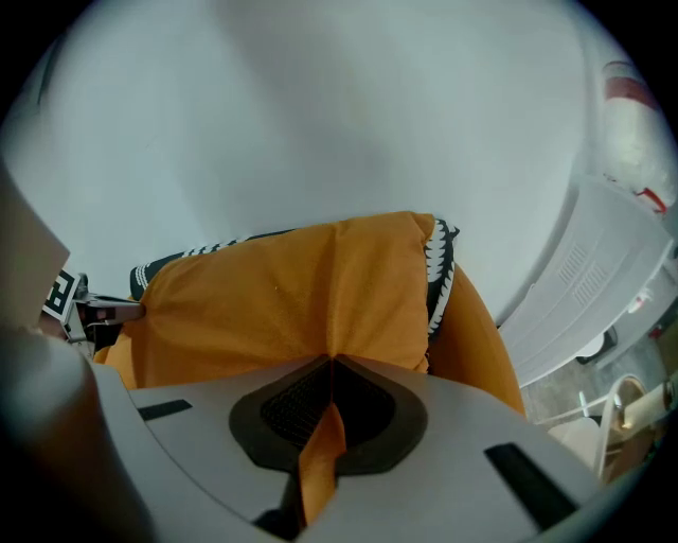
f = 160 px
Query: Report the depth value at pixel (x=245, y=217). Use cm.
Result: ~33.8 centimetres.
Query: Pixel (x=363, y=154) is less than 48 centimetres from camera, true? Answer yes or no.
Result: Yes.
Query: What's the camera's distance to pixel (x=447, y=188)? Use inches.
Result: ~9.9 inches.
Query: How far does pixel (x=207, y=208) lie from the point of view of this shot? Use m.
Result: ~0.324 metres.
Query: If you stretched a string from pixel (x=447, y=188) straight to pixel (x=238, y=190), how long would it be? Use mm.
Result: ~430 millimetres.
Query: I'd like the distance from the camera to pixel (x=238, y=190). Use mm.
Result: ~295 millimetres.
